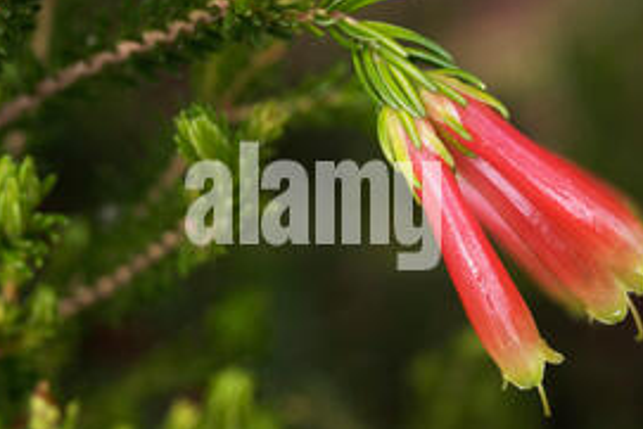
**Question:** Find the true width of the pink flower tube @ (480, 276).
**Answer:** Somewhere near 0.4 centimeters.

**Question:** How far does the pink flower tube @ (480, 276) extend at its longest?
**Answer:** Roughly 2.5 centimeters.

**Question:** Tell me how far it is between the pink flower tube @ (480, 276) and the flower cluster @ (520, 223).
**Answer:** Around 0.7 centimeters, point to point.

